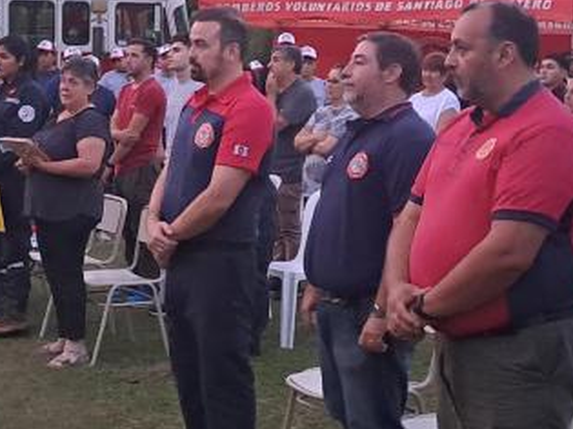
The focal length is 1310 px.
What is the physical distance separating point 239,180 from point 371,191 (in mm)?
725

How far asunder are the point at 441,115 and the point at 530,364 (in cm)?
542

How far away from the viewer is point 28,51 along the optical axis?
26.5 feet

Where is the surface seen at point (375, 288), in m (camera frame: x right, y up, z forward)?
(0.28, -0.24, 4.34)

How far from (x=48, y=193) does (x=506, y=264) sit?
13.7ft

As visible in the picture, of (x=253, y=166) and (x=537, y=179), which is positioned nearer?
(x=537, y=179)

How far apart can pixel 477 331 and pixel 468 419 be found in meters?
0.25

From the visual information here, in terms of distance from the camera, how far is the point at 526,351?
348 centimetres

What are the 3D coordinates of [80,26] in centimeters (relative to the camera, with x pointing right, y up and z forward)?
(-299, 275, 1883)

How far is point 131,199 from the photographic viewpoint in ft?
27.8

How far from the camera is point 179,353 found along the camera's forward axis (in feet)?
18.0

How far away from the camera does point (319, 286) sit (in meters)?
4.46

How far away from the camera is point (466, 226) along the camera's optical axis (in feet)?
11.6

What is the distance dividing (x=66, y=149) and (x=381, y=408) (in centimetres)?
335

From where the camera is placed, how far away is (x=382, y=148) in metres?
4.38

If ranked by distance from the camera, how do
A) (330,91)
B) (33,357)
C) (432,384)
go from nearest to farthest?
(432,384), (33,357), (330,91)

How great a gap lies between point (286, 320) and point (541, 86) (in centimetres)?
496

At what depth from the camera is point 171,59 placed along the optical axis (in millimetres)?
9830

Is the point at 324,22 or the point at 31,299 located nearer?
the point at 31,299

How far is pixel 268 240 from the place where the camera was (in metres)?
8.13

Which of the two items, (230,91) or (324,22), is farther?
(324,22)

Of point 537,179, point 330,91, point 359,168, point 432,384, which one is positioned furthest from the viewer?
point 330,91

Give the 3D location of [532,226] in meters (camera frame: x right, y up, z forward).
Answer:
(0.61, -0.03, 3.39)
